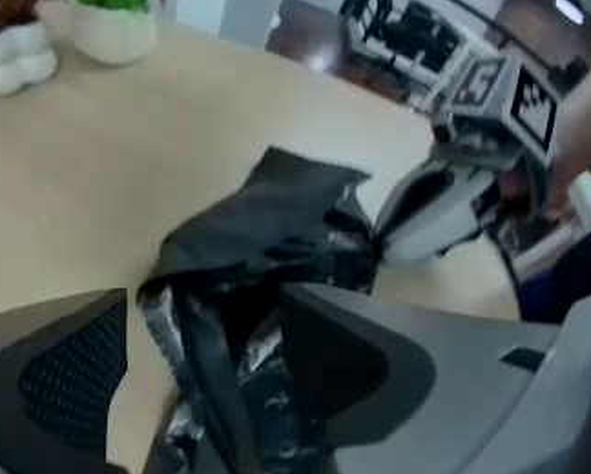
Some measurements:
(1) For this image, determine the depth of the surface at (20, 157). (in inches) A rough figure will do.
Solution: It's 7 inches away.
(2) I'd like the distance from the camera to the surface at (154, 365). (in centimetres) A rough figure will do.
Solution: The surface at (154, 365) sits about 18 centimetres away.
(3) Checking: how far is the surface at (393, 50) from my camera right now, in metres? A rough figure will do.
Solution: Around 2.31 metres.
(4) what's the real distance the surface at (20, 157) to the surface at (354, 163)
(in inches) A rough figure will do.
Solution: That's roughly 15 inches.
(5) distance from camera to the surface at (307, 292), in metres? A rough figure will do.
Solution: The camera is 0.10 metres from the surface at (307, 292).
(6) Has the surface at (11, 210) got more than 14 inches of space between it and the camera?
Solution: No.
